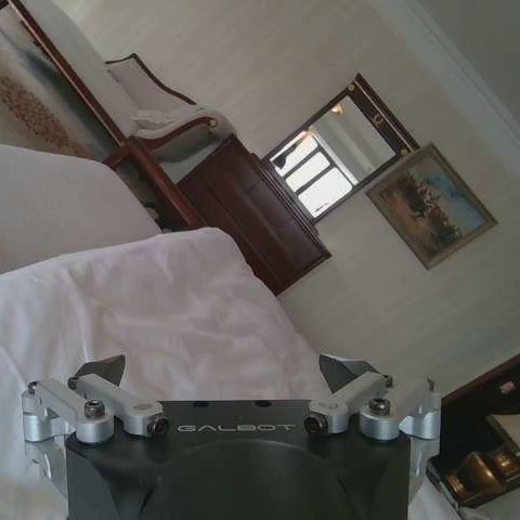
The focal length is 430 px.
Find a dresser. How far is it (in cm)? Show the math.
Location: (239, 197)
Endpoints: (205, 159), (307, 272)
Apparent size = √((307 − 205)² + (272 − 159)²) = 152 px
Physical size ≈ 115.3 cm
Distance = focal length × physical size ÷ apparent size = 430 × 115.3 ÷ 152 = 326.2 cm
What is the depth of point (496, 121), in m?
3.18
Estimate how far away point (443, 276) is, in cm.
342.3
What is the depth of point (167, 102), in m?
3.58
